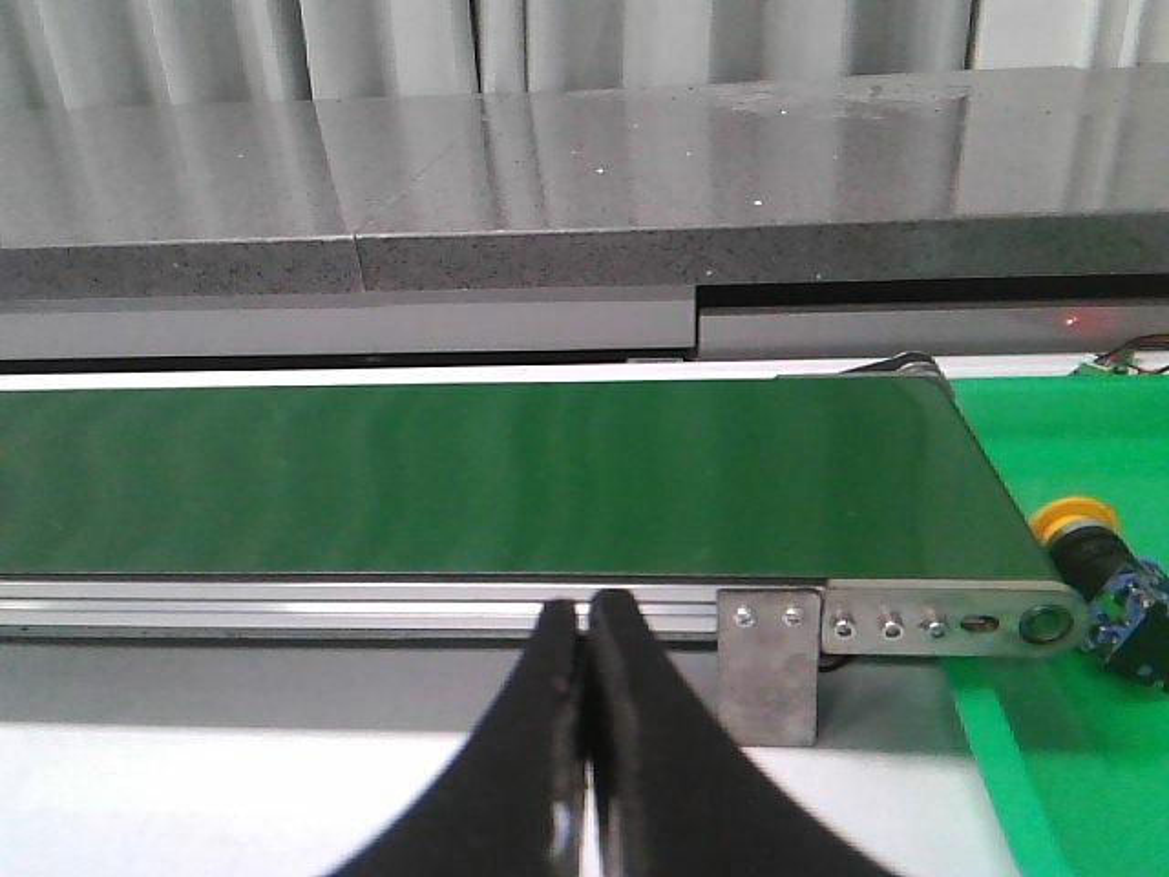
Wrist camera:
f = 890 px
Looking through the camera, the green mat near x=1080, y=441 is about 438 millimeters away.
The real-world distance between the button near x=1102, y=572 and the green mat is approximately 144 millimeters.
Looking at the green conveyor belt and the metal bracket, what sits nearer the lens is the metal bracket.
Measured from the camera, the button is 315 millimeters away.
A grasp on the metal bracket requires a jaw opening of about 31 millimeters.
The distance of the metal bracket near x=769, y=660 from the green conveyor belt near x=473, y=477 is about 130 millimeters.
